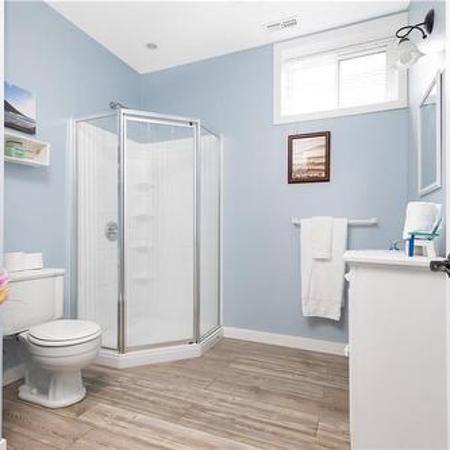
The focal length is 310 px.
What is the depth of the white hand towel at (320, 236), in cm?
242.8
